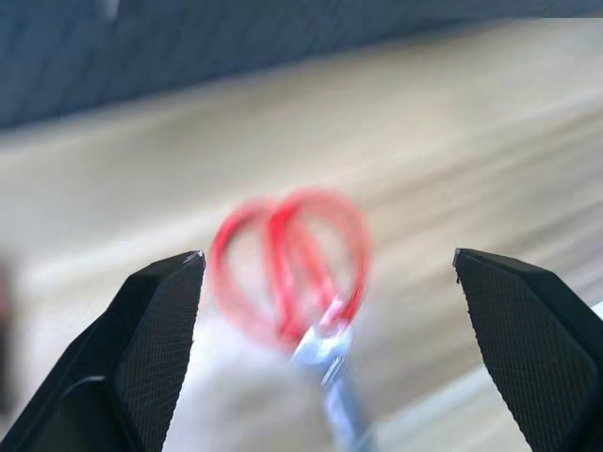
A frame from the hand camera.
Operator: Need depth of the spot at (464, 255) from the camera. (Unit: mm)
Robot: It's roughly 101 mm from the lens.
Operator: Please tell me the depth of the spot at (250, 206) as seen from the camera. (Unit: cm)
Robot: It's about 24.5 cm away.
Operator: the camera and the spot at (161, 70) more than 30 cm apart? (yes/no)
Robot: no
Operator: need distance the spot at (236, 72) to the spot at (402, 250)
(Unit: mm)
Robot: Close to 164 mm.
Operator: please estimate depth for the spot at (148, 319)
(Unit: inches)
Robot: Depth: 2.7 in.
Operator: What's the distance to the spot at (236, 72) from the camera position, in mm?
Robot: 253 mm or so.
